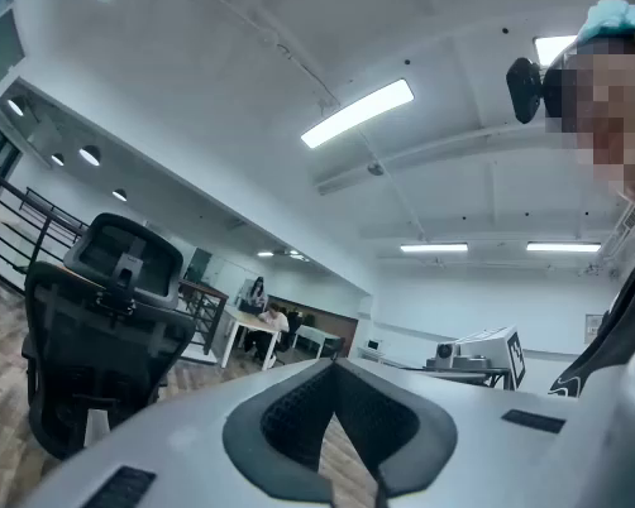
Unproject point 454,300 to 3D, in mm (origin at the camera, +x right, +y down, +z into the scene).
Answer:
(2918, 962, 3429)

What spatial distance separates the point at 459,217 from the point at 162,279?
3.87 metres

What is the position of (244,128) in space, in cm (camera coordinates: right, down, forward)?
(-117.4, -202.3, 269.2)

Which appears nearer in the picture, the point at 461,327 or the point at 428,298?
the point at 461,327

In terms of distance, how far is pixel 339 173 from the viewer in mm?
3032

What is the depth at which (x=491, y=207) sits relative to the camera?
2.33m

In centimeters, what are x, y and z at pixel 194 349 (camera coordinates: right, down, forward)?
(-182.2, 136.9, 234.4)

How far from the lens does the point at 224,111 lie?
96.25 inches

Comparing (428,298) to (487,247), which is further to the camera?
(428,298)

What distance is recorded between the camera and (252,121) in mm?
2744

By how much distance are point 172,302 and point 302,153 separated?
3162 mm

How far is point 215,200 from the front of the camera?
2.42 metres

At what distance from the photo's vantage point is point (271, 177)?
3061 millimetres

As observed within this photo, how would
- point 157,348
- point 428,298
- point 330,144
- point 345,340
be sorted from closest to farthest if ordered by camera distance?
point 157,348
point 330,144
point 428,298
point 345,340

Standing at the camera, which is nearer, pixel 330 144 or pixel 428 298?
pixel 330 144

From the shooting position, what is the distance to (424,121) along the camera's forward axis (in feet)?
6.00

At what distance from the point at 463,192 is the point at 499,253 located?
5.744 feet

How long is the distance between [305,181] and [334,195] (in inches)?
24.33

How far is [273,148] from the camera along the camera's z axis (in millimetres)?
3051

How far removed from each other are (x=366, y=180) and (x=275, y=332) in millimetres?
2803

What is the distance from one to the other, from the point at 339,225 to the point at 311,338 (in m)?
3.04

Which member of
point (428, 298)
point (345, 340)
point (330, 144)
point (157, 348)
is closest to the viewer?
point (157, 348)

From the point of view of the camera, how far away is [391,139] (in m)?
2.23
